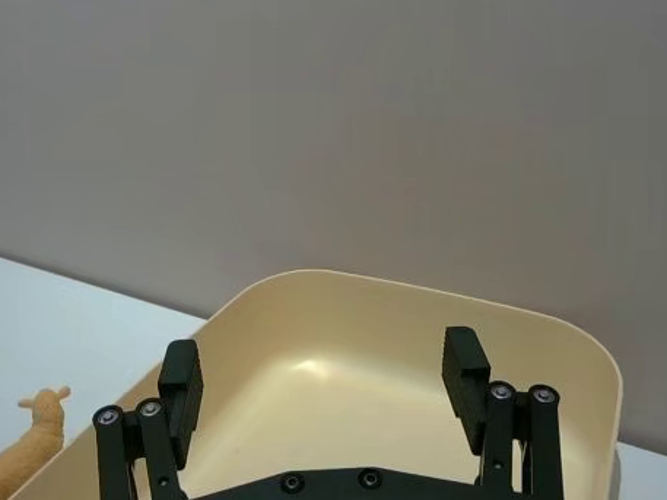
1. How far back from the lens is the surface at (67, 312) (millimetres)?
578 mm
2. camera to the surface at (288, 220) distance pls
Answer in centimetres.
42.9 cm
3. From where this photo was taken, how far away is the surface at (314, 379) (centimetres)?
44.1 cm
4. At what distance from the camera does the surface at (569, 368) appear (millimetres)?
348 mm
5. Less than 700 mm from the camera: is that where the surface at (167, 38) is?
yes
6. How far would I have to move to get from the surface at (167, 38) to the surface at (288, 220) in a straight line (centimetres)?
15.7 cm
